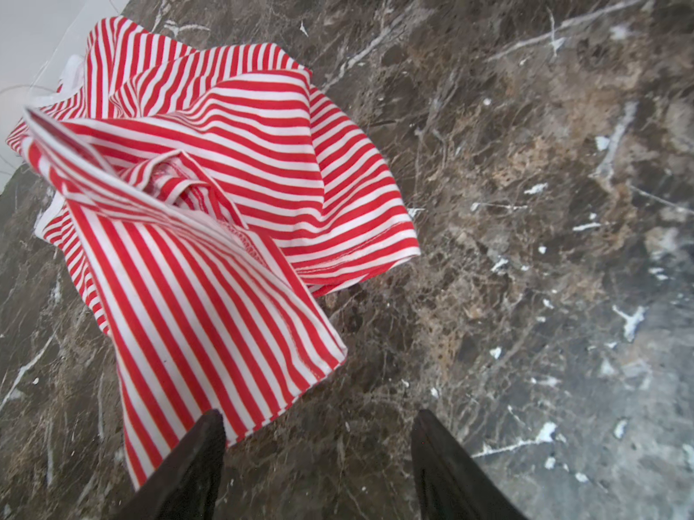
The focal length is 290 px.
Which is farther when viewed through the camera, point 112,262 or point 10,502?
point 10,502

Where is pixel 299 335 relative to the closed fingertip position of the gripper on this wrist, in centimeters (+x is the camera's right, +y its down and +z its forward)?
(-1.3, -1.7, 4.6)

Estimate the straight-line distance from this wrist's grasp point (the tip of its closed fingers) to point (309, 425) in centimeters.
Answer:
7.1

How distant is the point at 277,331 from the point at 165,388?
0.055m

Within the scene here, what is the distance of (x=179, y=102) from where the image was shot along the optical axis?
200mm

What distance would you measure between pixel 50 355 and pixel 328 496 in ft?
0.807

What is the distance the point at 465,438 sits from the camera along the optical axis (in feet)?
0.456

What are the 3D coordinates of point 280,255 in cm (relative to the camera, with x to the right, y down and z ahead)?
(-3.4, -0.2, 14.4)

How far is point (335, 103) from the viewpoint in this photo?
204 mm

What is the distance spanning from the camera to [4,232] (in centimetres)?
27.2

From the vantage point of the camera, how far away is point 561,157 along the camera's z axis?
16.0 cm

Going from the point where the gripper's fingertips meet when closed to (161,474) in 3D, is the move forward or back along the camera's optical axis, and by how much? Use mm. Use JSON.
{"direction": "back", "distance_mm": 30}

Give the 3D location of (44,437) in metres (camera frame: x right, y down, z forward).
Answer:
(-0.228, 0.125, 0.195)

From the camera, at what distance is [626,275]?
141mm

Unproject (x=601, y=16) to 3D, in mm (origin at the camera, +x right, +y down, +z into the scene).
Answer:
(136, -124, 174)

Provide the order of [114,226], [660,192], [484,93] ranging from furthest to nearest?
[484,93], [660,192], [114,226]

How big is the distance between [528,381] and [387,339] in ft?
0.206

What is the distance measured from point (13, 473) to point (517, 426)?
0.342 m

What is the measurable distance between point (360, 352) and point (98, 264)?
129 mm

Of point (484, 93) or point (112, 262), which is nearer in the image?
point (112, 262)

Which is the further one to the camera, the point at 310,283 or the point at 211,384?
the point at 310,283

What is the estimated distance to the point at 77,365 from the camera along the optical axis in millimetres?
204

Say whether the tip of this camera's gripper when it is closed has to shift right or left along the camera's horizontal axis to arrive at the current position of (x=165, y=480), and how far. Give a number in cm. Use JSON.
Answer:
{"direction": "left", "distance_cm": 3.0}

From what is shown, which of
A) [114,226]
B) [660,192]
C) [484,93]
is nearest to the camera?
[114,226]

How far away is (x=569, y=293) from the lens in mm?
144

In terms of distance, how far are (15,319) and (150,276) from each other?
0.818 feet

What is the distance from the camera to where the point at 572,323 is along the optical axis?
14.1 cm
